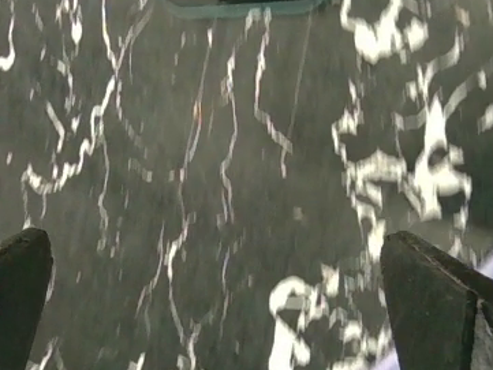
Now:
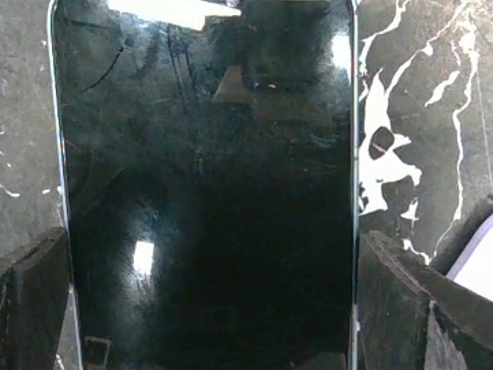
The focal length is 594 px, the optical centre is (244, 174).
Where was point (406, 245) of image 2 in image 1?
[454, 249]
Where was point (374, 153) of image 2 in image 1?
[432, 169]
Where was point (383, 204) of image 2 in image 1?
[438, 214]
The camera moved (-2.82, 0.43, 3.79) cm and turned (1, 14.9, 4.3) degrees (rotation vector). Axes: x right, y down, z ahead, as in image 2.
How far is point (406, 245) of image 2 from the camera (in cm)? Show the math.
Match in image 1: (454, 249)
Lens distortion: small
Corrected for the turn = (454, 249) rotated by (-1, -14.9, -4.3) degrees = (297, 246)
Parallax in x = 297 - 406 = -109 px
Pixels from centre = 297 - 244 = 53 px
Depth = (focal length * move right - pixels from centre * move ahead) / parallax = (594 * (-2.82) - 53 * 3.79) / (-109) = (-1675.08 - 200.87) / (-109) = -1875.95 / (-109) = 17.2 cm
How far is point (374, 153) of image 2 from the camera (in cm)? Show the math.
Match in image 1: (432, 169)
Lens distortion: small
Corrected for the turn = (432, 169) rotated by (-1, -14.9, -4.3) degrees = (271, 172)
Parallax in x = 271 - 374 = -103 px
Pixels from centre = 271 - 244 = 27 px
Depth = (focal length * move right - pixels from centre * move ahead) / parallax = (594 * (-2.82) - 27 * 3.79) / (-103) = (-1675.08 - 102.33) / (-103) = -1777.41 / (-103) = 17.3 cm
